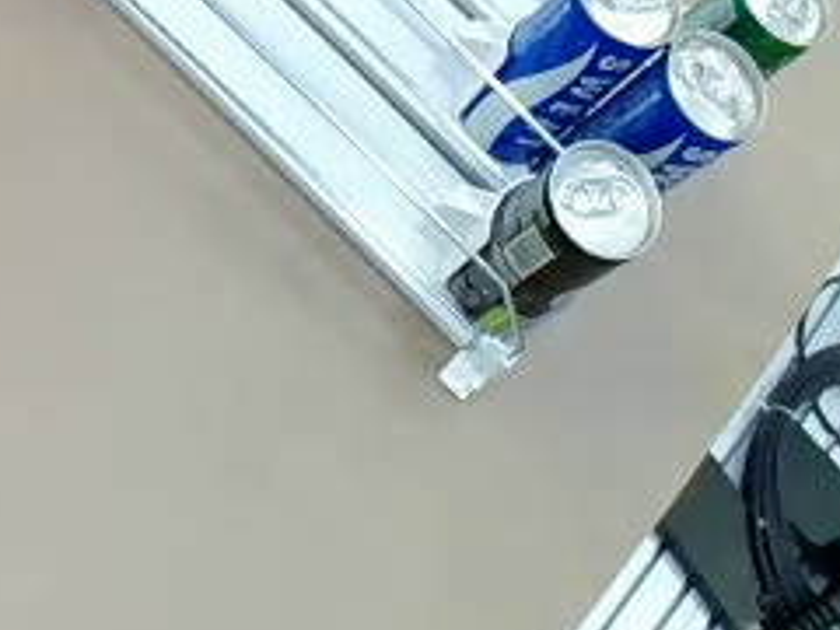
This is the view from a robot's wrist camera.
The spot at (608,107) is 9.4 cm above the table.
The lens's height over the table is 54.1 cm.
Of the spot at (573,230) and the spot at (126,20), the spot at (126,20) is lower.
